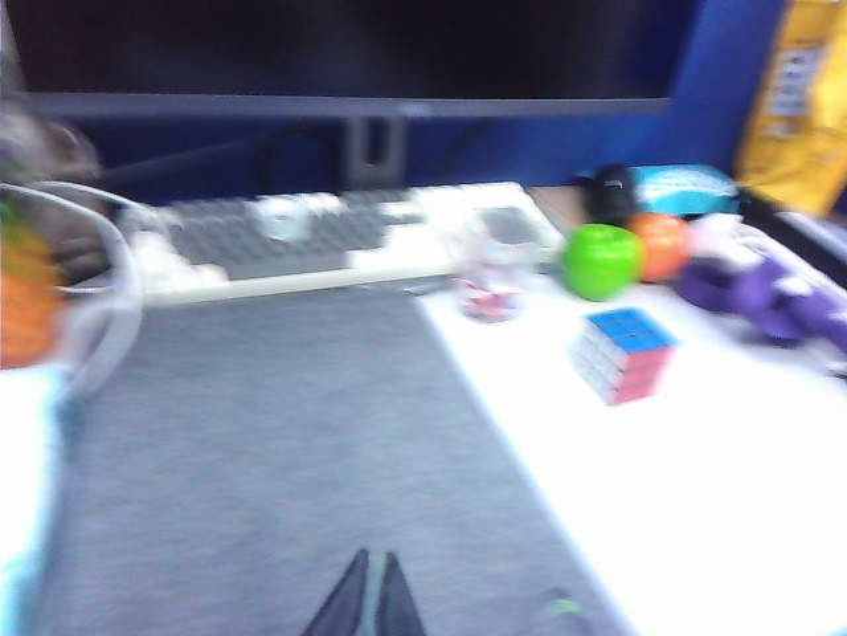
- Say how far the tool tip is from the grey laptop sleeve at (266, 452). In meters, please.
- Approximately 0.317 m.
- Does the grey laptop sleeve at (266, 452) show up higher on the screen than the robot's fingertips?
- Yes.
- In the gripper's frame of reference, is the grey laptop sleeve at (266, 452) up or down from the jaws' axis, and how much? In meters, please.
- Down: 0.186 m.
